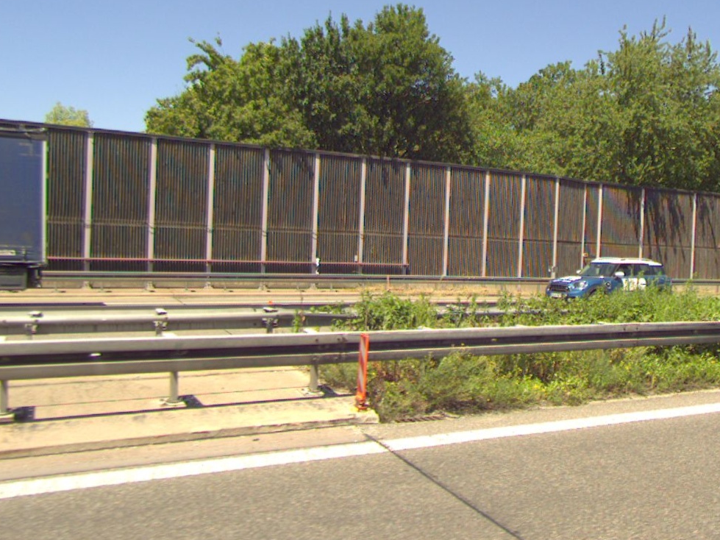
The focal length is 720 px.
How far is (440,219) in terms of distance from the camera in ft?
102

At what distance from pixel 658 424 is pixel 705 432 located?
453 mm

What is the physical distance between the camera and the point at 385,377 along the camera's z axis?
275 inches

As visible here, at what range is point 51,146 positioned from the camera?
1781cm

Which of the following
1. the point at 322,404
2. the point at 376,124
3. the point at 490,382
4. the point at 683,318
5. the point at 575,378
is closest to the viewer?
the point at 322,404

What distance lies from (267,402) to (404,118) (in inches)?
946

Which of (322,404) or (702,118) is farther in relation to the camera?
(702,118)

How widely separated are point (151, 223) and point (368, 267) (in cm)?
844

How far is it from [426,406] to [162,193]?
2091 cm

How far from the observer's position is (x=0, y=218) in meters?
17.4

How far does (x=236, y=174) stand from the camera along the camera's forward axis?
90.2 ft

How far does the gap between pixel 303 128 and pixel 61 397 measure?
75.4 ft

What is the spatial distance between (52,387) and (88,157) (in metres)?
11.9

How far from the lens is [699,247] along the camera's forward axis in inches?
1543

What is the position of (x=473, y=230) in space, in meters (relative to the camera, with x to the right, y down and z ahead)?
(5.09, -1.67, 31.76)

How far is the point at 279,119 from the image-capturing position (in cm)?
2845

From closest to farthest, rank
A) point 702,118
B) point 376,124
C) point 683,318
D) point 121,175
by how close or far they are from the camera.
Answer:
point 683,318 → point 121,175 → point 376,124 → point 702,118

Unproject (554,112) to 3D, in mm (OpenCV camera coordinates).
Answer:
(11429, -8857, 41271)

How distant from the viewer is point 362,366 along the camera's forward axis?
669 cm

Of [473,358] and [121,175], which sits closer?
[473,358]

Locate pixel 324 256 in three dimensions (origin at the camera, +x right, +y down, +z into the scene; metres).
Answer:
(-1.34, -0.52, 29.04)

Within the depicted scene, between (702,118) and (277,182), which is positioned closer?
(277,182)

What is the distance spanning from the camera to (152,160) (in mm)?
26287
